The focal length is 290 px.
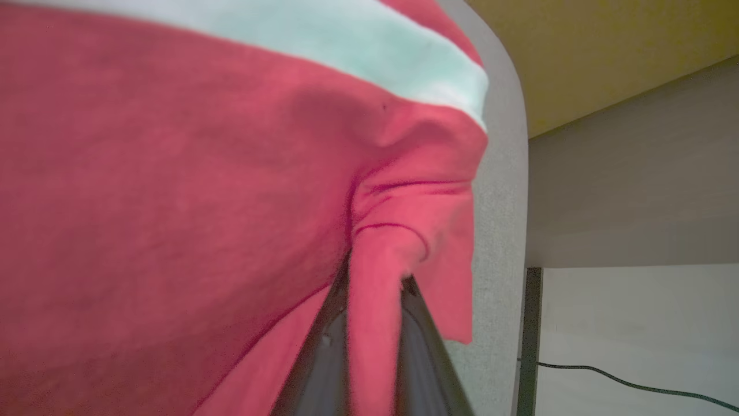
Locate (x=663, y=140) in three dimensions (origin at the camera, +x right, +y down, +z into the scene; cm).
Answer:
(39.9, -12.5, 37.1)

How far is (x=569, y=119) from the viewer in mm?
463

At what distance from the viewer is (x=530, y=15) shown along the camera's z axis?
31.9 cm

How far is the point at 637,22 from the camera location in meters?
0.299

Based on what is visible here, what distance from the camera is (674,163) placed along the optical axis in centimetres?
36.2

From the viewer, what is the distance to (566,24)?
0.317 meters

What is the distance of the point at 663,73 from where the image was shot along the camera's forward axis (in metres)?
0.353

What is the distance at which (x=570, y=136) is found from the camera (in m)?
0.475

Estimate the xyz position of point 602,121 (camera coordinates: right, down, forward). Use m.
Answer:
(0.364, -0.173, 0.435)

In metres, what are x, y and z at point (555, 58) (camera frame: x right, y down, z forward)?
(0.239, -0.225, 0.360)

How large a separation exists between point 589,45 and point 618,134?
0.155 metres

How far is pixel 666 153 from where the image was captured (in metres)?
0.368

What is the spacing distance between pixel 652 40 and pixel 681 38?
3.0cm

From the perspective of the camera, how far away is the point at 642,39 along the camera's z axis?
0.315 metres
